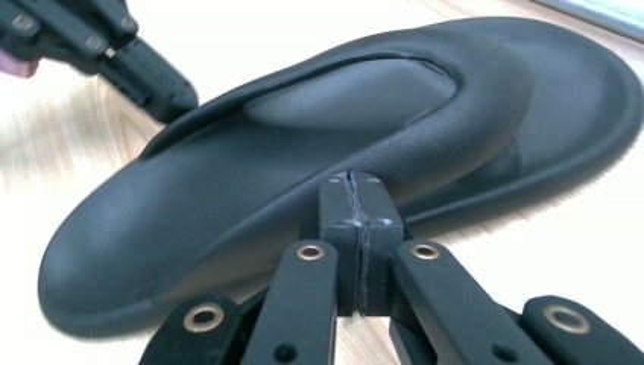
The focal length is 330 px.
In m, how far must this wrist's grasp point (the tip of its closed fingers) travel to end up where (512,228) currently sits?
0.076

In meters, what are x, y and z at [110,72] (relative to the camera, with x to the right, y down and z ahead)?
(-0.095, -0.049, 0.148)

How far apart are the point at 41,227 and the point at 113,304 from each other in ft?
0.361

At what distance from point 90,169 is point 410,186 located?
22.1cm

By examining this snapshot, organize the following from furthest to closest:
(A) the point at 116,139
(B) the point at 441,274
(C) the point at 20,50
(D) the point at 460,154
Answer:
1. (A) the point at 116,139
2. (C) the point at 20,50
3. (D) the point at 460,154
4. (B) the point at 441,274

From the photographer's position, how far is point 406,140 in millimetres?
104

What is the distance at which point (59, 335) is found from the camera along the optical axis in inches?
6.72

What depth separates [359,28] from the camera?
8.61 inches

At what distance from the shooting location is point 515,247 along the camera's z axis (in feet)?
0.440

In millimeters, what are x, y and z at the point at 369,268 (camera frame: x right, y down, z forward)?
(12, 21, 79)

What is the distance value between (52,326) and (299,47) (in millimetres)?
214

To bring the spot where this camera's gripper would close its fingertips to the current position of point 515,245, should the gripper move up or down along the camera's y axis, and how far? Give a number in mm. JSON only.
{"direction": "down", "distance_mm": 19}

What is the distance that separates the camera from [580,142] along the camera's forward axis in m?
0.128

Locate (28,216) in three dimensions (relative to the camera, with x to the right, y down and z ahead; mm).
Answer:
(-196, 23, 219)

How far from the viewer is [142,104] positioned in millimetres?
157

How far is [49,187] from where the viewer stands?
227 mm

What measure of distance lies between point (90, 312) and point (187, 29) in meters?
0.223

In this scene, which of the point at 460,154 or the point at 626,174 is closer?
the point at 460,154

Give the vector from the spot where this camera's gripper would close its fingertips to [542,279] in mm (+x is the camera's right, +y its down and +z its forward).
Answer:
(77, 31, 14)

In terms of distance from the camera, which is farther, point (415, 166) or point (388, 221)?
point (415, 166)

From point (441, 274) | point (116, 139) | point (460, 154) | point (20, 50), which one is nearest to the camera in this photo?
point (441, 274)

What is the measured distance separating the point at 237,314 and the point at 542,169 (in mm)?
121

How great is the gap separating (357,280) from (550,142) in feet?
0.343

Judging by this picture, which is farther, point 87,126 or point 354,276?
point 87,126

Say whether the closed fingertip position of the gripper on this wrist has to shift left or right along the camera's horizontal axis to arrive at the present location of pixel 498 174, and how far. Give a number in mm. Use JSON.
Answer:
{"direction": "right", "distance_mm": 59}

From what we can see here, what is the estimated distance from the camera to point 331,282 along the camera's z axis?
0.062 m

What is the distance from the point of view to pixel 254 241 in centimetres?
11.8
